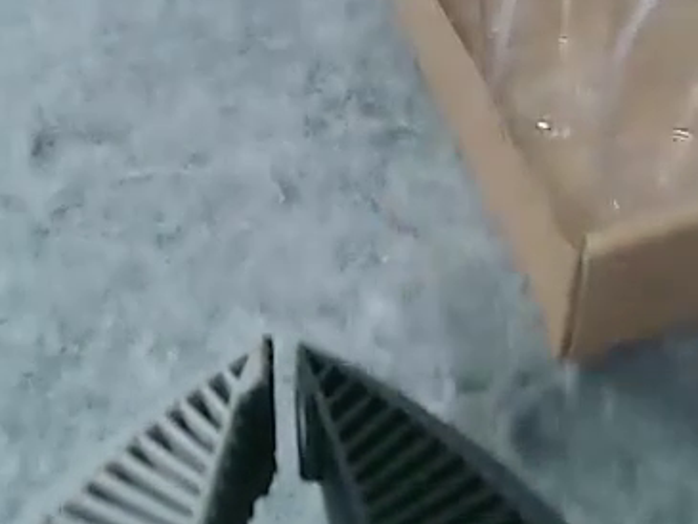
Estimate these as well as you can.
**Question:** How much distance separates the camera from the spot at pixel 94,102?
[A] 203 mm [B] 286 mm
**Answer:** B

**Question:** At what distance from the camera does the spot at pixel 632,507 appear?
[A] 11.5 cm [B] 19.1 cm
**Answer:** B

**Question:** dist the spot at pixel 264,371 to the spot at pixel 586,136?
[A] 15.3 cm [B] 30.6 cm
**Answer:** A

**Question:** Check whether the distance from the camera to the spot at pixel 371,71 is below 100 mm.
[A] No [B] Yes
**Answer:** A

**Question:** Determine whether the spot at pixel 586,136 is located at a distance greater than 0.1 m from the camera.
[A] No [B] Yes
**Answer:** B

